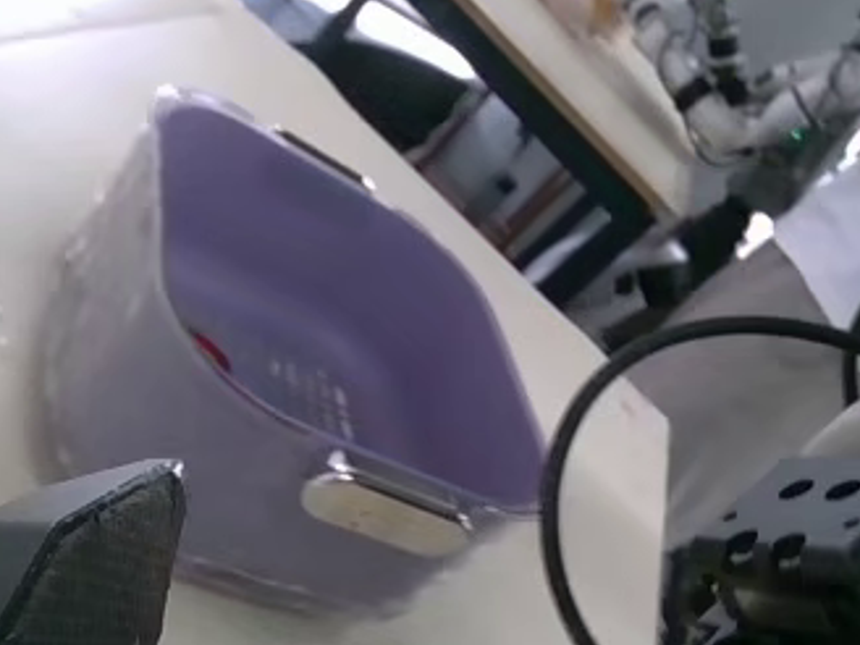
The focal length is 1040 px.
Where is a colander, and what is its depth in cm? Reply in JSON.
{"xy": [260, 350], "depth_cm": 39.2}
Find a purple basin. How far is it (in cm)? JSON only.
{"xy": [142, 405], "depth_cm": 26.2}
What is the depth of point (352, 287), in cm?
41.3
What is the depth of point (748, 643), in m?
0.145
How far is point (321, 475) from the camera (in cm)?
26.5
